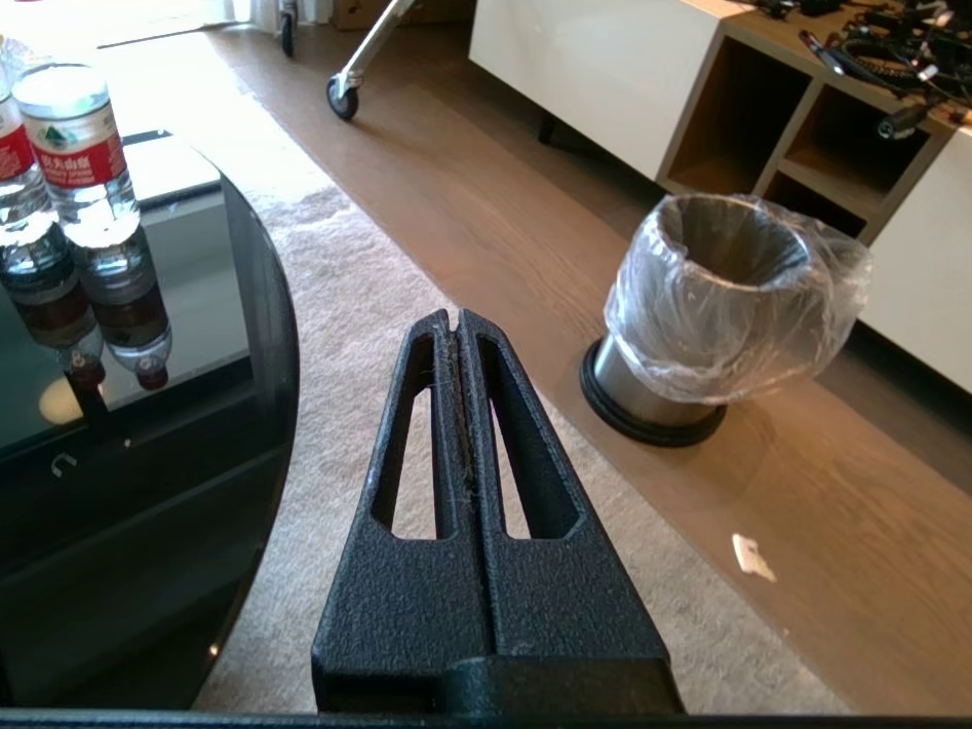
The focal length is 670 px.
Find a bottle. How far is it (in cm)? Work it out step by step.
Location: (60, 85)
Edges: (26, 127), (110, 102)
Span in the image = √((110 - 26)² + (127 - 102)²) = 88 px
True span ≈ 5.8 cm
Depth = focal length · true span / span in the image = 670 · 5.8 / 88 = 44.2 cm
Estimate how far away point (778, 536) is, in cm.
90.8
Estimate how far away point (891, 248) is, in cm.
96.3
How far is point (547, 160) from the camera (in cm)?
152.0
